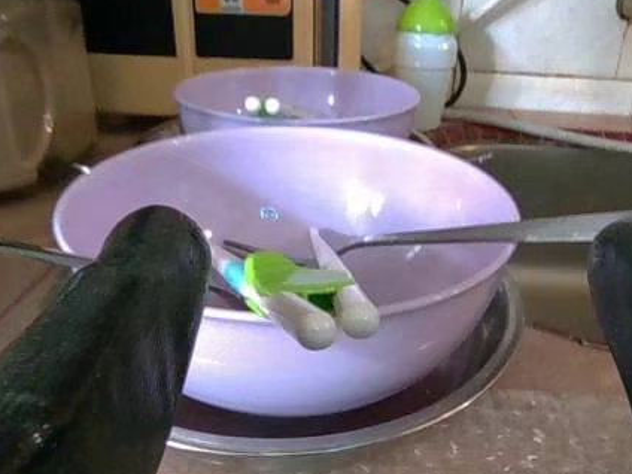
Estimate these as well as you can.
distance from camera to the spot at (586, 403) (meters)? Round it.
0.21
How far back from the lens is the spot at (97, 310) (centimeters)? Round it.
7
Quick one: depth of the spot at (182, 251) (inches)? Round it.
4
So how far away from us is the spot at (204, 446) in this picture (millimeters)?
159
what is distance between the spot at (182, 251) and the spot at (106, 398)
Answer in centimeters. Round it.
3
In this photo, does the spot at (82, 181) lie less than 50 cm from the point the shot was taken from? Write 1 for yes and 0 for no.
1
